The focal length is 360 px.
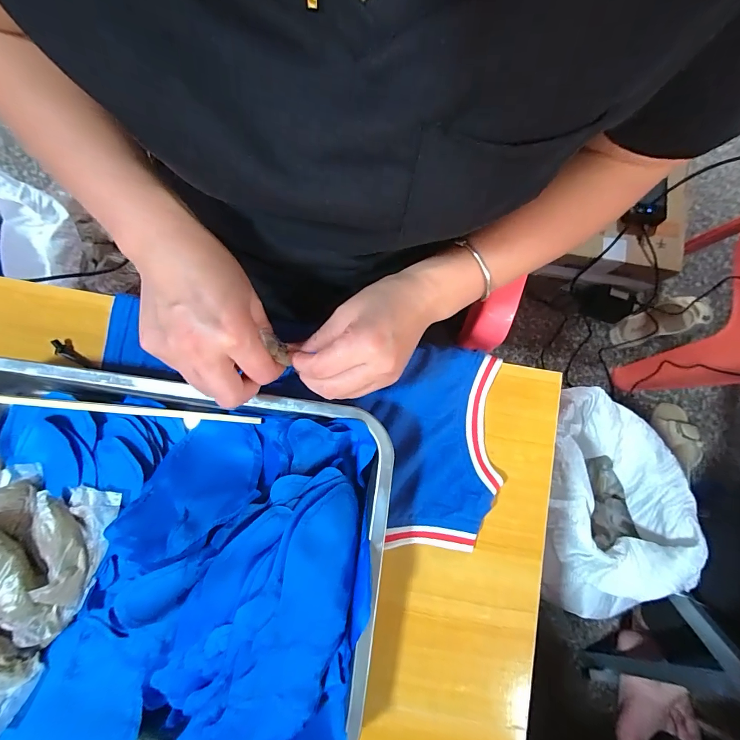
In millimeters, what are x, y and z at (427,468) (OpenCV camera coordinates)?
(50, 87, 316)

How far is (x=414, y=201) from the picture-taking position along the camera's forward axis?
0.624 feet

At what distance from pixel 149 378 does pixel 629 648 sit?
998mm

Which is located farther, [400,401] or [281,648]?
[400,401]

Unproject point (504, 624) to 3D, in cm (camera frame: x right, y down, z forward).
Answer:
(11.6, 22.1, 31.0)

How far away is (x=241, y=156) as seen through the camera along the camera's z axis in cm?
19.0

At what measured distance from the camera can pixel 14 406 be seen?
0.314 metres

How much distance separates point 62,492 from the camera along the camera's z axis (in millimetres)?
300

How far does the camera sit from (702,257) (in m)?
0.907

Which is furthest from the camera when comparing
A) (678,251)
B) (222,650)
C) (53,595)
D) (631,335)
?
(631,335)

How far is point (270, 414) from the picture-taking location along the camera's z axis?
0.308 m

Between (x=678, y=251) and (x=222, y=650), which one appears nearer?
(x=222, y=650)

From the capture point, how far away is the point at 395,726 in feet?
0.992

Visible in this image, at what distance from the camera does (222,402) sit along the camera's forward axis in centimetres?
24.5

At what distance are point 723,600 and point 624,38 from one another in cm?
71.3

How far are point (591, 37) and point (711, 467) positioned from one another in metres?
1.032

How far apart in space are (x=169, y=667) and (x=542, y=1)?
1.337 feet

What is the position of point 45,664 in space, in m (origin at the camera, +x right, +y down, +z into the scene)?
(-0.256, 0.233, 0.277)

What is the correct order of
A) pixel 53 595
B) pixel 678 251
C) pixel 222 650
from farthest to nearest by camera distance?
pixel 678 251 > pixel 53 595 > pixel 222 650

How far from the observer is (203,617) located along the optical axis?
9.18 inches

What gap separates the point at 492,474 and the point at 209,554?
0.226 meters

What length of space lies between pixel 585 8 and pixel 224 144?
0.161 meters

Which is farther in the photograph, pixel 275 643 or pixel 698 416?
pixel 698 416
